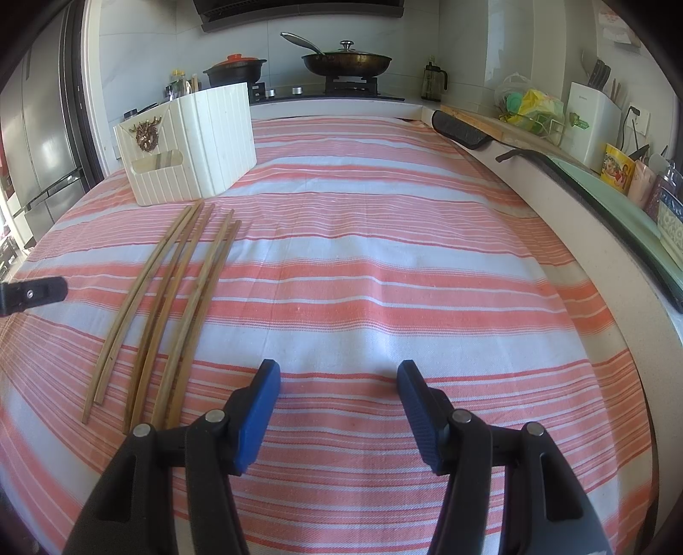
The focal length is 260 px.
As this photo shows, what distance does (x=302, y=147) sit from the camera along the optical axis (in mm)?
362

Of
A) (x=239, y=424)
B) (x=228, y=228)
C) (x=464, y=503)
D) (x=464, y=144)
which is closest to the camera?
(x=464, y=503)

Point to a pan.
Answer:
[346,60]

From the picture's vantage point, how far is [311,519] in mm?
74

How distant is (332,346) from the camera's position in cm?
13.3

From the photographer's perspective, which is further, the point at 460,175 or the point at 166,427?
the point at 460,175

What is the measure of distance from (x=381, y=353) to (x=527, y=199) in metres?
0.275

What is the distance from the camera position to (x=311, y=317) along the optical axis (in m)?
0.146

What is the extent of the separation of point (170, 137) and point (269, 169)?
0.450ft

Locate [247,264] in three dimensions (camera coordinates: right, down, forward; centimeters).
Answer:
(-6.3, -2.2, 17.9)

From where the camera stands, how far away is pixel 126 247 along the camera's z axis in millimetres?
203

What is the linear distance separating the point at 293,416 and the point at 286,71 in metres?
1.356

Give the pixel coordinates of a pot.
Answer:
[235,68]

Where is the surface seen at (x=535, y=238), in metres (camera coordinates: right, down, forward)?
(0.205, -0.059, 0.210)

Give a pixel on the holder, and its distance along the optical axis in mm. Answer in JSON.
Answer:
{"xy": [192, 145], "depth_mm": 208}

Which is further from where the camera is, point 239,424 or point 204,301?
point 204,301

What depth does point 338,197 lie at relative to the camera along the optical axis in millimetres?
242

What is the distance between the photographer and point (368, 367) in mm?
124

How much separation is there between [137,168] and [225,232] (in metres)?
0.186

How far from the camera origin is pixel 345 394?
0.376 ft
